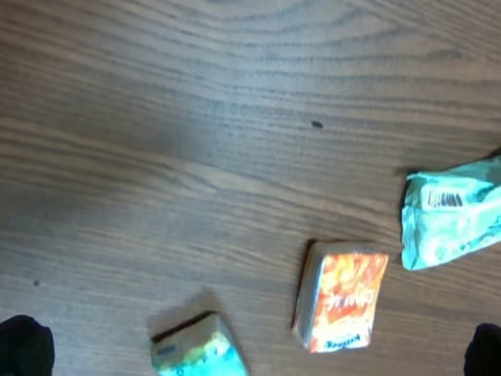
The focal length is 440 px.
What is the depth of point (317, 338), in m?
0.304
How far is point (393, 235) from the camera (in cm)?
33.2
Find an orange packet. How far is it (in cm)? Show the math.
Location: (344, 268)
Edges: (326, 352), (350, 244)
Apparent size = √((350 - 326)² + (352 - 244)²) = 111 px
Actual size ≈ 7.8 cm
Distance from the camera = focal length × actual size / apparent size = 440 × 7.8 / 111 = 30.9 cm
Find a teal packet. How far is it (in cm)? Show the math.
Location: (479, 204)
Edges: (470, 163), (492, 244)
Apparent size = √((492 - 470)² + (244 - 163)²) = 84 px
Actual size ≈ 6.1 cm
Distance from the camera = focal length × actual size / apparent size = 440 × 6.1 / 84 = 32.0 cm
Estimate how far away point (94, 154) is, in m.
0.260
